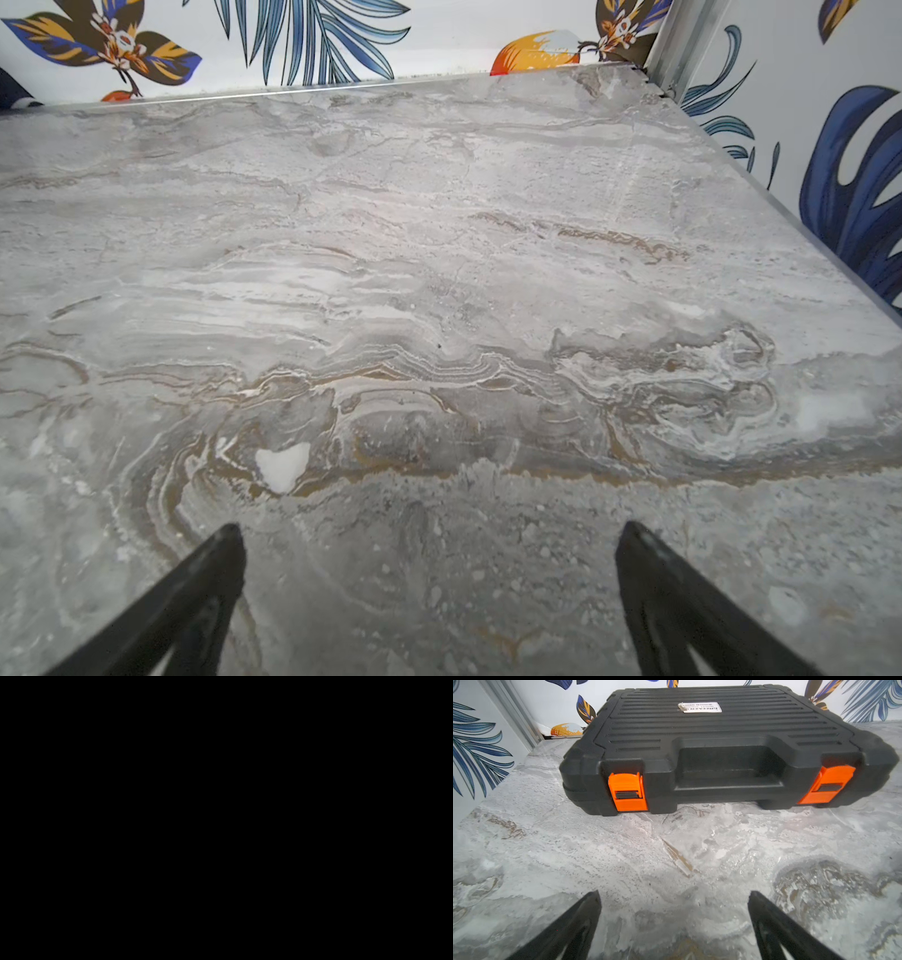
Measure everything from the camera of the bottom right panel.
Before approaching the shut black case at <720, 752>, the arm must first move 55 millimeters right and 64 millimeters up.
The remaining forward travel before the fingers are even with the shut black case at <720, 752> is 136 millimeters.
